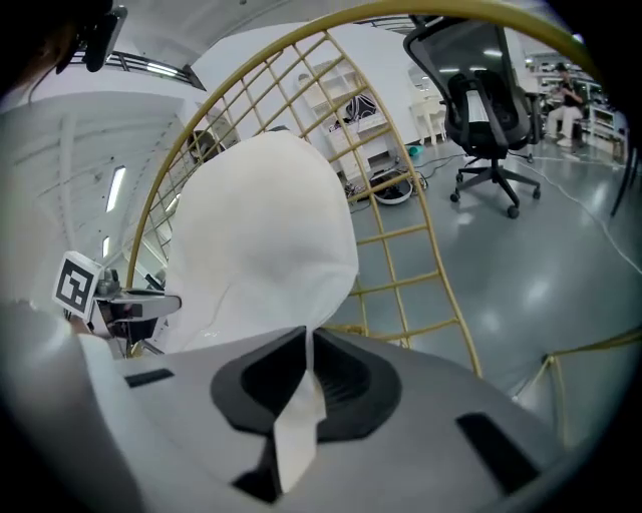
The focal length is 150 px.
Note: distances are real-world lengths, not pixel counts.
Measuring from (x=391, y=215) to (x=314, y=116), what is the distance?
216.8 centimetres

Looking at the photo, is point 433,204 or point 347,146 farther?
point 347,146

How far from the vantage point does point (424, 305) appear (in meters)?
0.477

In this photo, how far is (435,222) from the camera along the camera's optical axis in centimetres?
71.7

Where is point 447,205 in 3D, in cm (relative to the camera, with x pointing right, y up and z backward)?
(84.8, 31.5, -74.7)

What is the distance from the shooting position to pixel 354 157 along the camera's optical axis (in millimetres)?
1907

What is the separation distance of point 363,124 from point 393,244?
1927mm

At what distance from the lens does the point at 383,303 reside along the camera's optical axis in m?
0.576

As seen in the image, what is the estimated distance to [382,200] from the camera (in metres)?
1.076

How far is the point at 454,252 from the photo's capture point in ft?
1.754

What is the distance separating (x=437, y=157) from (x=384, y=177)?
1.019 metres

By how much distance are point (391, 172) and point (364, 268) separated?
978 mm

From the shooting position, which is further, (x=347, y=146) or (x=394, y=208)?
(x=347, y=146)

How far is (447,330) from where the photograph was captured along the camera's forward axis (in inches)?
14.79

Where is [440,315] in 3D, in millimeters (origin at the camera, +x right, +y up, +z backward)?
(444, -209, -417)

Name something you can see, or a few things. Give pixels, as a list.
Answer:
- cushion (260, 239)

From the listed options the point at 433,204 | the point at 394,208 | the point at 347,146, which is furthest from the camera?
the point at 347,146

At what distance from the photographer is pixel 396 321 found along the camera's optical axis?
1.644 ft
